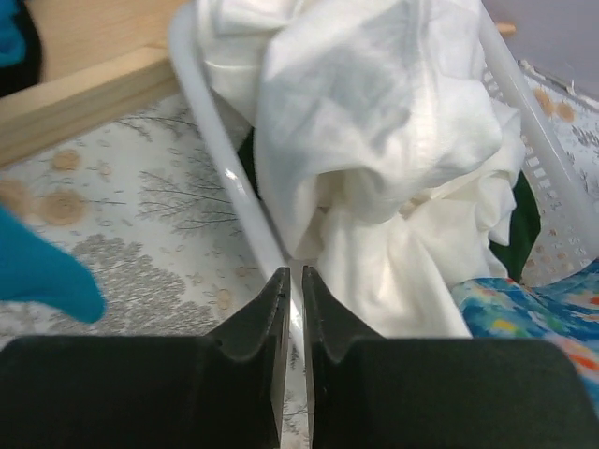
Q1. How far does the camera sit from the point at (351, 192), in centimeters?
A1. Approximately 17.6 centimeters

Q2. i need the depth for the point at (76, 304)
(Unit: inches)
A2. Approximately 7.5 inches

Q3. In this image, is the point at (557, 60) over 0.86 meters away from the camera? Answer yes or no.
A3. No

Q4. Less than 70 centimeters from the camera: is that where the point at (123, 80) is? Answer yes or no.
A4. Yes

